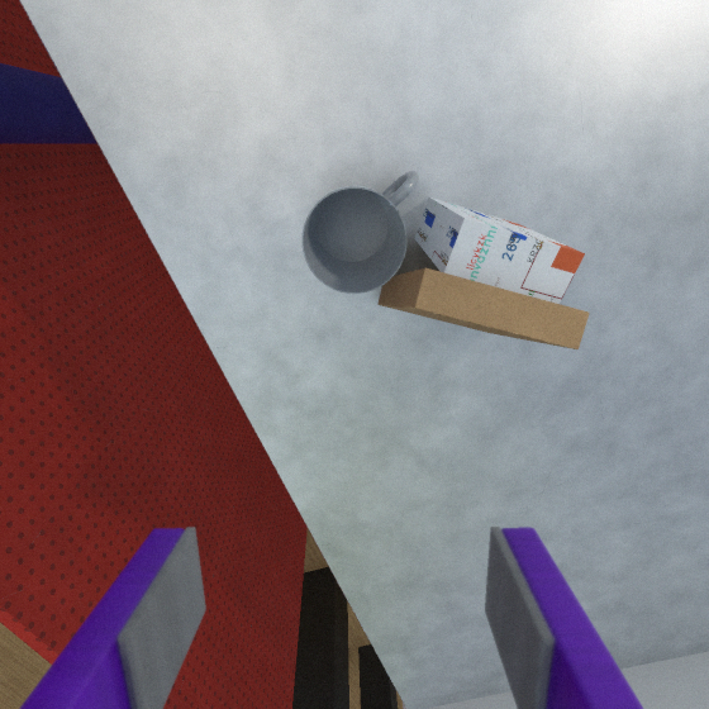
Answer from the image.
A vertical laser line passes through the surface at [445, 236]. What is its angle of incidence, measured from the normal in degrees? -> 90
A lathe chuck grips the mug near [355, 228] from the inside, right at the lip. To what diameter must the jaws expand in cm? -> 8.9
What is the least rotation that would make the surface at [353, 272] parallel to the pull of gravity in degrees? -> 5
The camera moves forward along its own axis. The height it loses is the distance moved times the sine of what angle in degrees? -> 63
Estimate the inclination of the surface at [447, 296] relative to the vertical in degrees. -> 70
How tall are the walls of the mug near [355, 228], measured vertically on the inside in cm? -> 8.5
